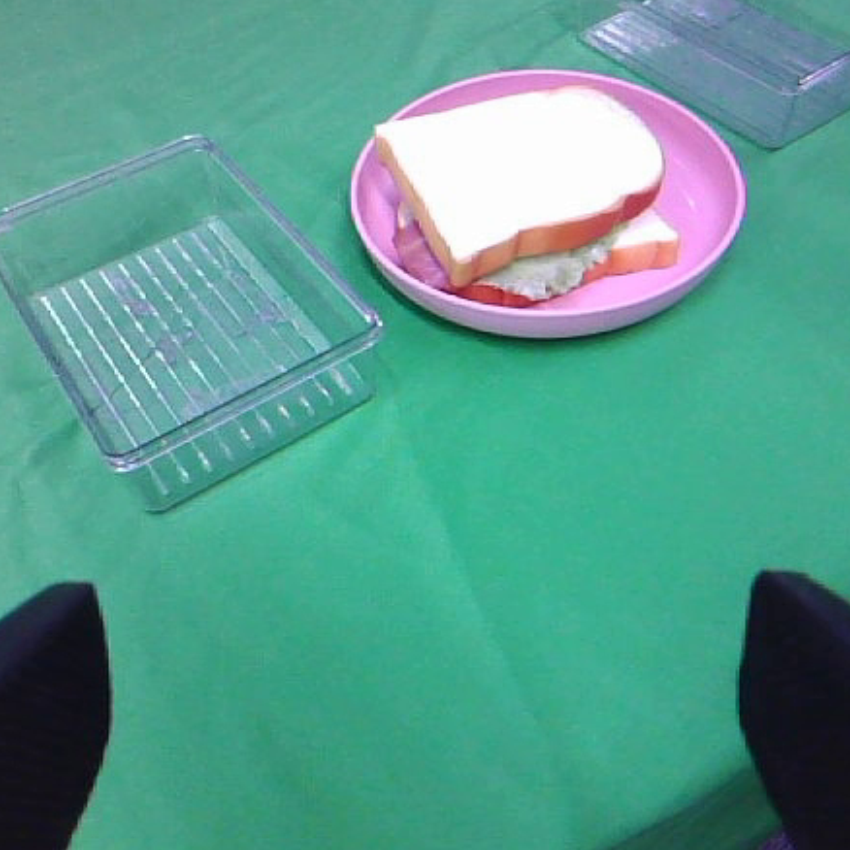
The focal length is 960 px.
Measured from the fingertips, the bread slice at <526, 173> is 40 cm away.
